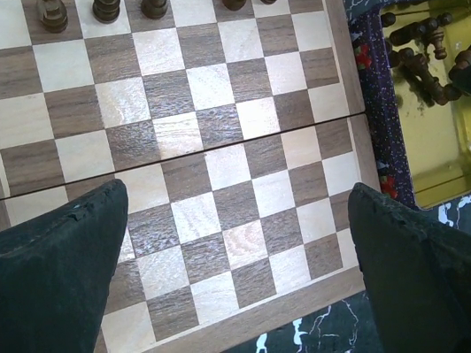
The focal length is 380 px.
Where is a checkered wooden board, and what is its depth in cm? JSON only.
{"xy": [237, 238], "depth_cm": 27.8}
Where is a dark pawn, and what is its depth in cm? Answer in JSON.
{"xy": [154, 5], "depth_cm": 24.4}
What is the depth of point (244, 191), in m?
0.28
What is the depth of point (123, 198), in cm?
14.3
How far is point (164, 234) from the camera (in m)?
0.26
